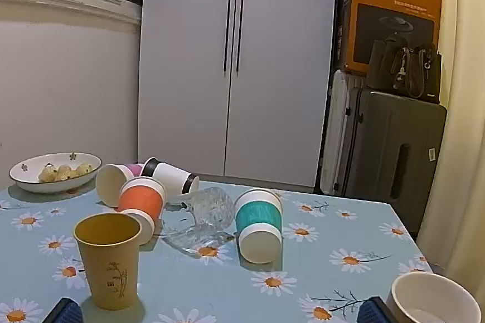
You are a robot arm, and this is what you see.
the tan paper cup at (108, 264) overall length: 4.1 inches
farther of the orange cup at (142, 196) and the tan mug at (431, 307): the orange cup
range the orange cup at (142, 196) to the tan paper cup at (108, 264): 7.2 inches
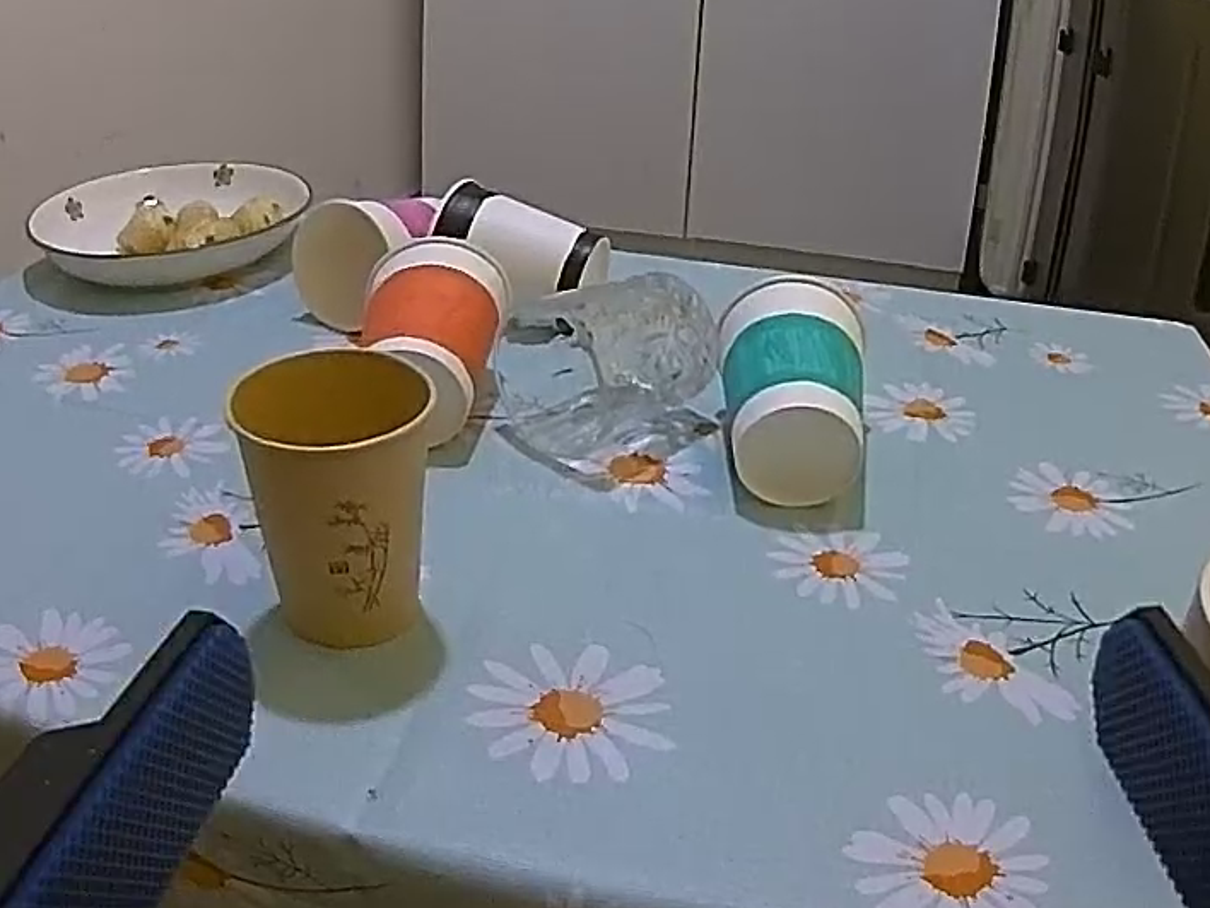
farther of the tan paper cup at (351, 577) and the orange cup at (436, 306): the orange cup
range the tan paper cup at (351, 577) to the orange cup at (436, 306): 6.9 inches
